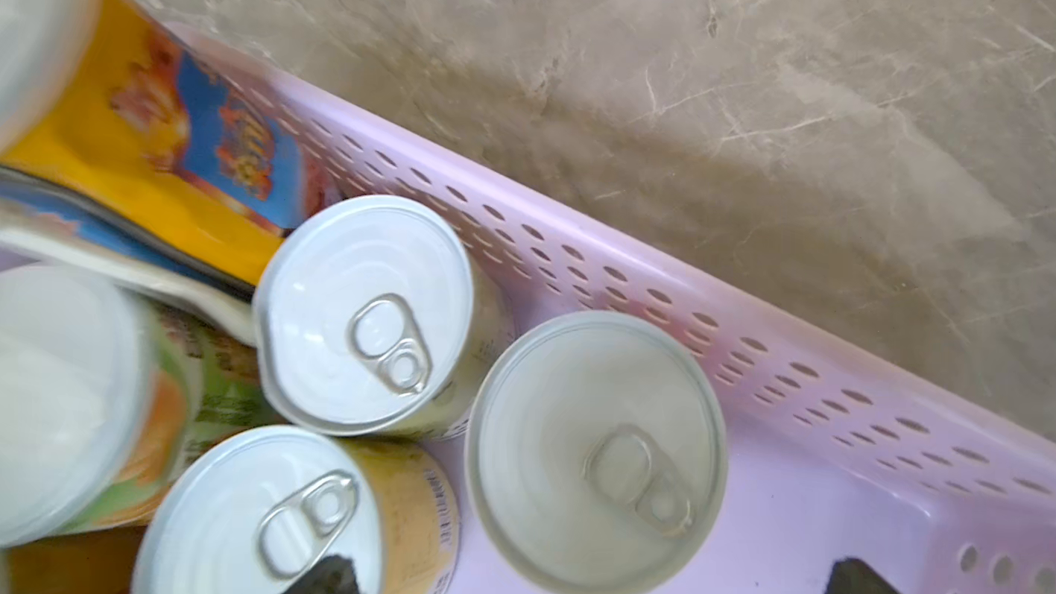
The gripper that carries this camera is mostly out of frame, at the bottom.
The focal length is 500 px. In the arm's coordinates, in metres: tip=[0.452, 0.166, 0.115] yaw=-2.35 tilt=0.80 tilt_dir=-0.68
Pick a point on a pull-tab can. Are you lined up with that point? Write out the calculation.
Pull-tab can: pixel (598, 457)
Spot straight below the gripper: (598, 552)
Error right in the picture ≈ 0.000 m
Error up in the picture ≈ 0.024 m
Picture right, in the arm's axes = (cos(yaw), sin(yaw)) = (cos(-2.35), sin(-2.35)) = (-0.703, -0.711)
Picture up, in the arm's axes = (-sin(yaw), cos(yaw)) = (0.711, -0.703)
Move = error right * picture right + error up * picture up = 0.000 * (-0.703, -0.711) + 0.024 * (0.711, -0.703) = (0.017, -0.017) m
Goal = tip + move = (0.452, 0.166) + (0.017, -0.017) = (0.469, 0.149) m
Length of the move = sqrt(0.017^2 + (-0.017)^2) = 0.024 m
Lined up (within 0.02 m)? 0.024 >= 0.02, so no
